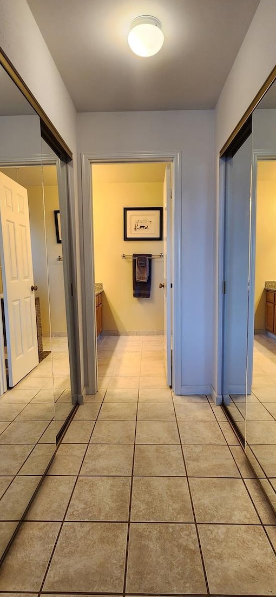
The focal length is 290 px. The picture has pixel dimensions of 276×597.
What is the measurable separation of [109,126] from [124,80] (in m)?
0.45

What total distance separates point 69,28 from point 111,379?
8.89 feet

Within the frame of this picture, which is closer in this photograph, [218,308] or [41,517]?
[41,517]

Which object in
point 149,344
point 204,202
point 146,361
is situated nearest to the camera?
point 204,202

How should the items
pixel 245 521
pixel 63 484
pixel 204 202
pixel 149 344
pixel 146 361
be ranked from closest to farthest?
pixel 245 521, pixel 63 484, pixel 204 202, pixel 146 361, pixel 149 344

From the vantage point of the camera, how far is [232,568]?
1126 millimetres

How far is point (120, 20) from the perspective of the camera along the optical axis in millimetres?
1452

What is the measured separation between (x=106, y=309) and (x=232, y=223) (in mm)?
3061

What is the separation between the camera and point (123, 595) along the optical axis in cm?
105

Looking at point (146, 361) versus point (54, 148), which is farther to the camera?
point (146, 361)

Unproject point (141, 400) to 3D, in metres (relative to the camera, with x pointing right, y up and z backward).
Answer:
(0.03, -0.87, -2.52)

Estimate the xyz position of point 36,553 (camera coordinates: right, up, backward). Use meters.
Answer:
(-0.41, -1.02, -1.20)

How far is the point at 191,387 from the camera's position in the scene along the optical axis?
2.60m

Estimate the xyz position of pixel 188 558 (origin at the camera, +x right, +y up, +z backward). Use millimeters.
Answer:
(197, -1013, -1166)

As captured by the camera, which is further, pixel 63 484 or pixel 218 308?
pixel 218 308

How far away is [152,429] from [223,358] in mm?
774

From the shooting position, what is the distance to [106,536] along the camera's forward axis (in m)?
1.27

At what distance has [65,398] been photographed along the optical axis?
228 centimetres

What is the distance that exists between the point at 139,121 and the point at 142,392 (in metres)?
2.31

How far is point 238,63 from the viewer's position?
168 centimetres

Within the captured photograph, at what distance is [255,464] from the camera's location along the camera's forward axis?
1634 mm

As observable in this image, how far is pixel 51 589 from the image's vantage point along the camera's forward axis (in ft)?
3.51

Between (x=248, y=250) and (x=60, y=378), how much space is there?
5.15 ft
